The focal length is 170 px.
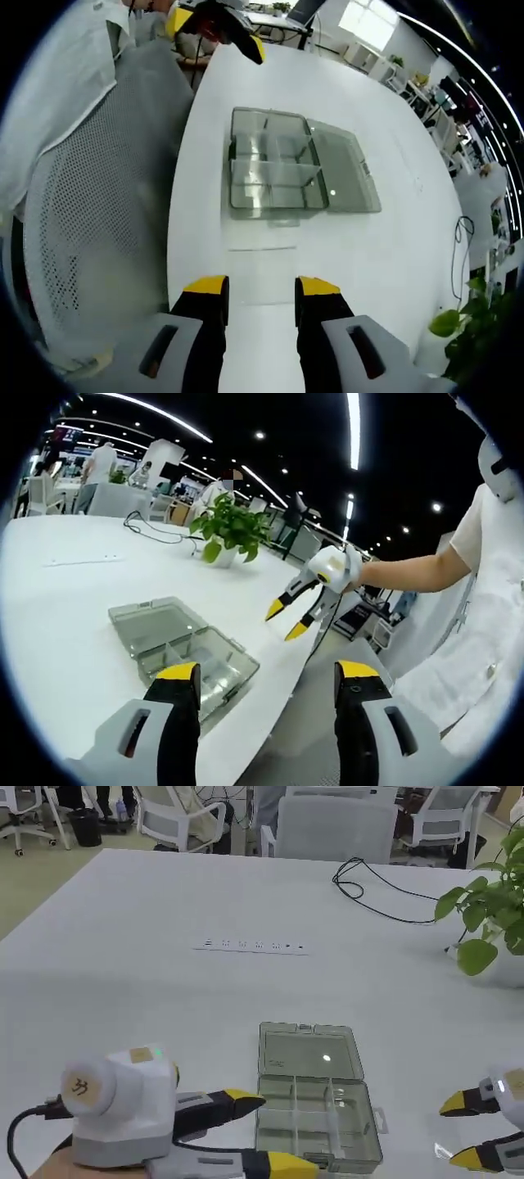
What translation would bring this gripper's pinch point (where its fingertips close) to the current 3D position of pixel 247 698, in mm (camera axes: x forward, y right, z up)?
(129, -33, -123)

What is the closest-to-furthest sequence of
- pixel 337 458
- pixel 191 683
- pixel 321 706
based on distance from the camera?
pixel 191 683, pixel 321 706, pixel 337 458

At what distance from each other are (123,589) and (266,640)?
1.237 feet

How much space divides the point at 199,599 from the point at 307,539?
5561 millimetres

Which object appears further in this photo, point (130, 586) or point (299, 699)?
point (130, 586)

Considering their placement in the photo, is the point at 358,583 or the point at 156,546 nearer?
the point at 358,583

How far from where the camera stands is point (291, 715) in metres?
0.24

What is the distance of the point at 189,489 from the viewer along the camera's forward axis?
4.45 meters

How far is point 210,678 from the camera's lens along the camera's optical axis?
0.24 m

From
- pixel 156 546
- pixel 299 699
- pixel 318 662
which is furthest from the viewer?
pixel 156 546

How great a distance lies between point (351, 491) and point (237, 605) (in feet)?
14.51

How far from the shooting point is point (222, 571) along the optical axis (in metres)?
0.72

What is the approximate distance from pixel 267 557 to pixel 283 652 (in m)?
1.27

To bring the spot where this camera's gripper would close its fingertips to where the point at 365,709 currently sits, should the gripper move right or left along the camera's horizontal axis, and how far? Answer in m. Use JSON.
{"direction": "right", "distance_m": 0.040}

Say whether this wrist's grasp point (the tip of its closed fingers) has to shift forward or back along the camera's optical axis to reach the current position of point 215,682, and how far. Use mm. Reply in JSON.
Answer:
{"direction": "forward", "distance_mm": 127}

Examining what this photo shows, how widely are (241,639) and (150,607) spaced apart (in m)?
0.21

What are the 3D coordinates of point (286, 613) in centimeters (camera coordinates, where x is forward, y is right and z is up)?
(63.8, 7.8, -9.3)

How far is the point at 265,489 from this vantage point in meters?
5.31

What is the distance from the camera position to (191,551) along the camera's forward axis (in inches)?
30.17

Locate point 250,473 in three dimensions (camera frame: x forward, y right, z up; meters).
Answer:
(4.518, -0.472, 3.631)

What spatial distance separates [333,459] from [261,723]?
4108 mm

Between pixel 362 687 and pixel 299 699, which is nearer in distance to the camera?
pixel 362 687

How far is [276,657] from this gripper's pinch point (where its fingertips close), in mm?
286

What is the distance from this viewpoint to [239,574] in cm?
78.2

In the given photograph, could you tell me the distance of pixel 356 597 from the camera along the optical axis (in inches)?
45.13

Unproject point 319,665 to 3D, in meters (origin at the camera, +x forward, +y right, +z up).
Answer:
(0.356, 0.126, -0.179)

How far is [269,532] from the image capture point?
2.439 ft
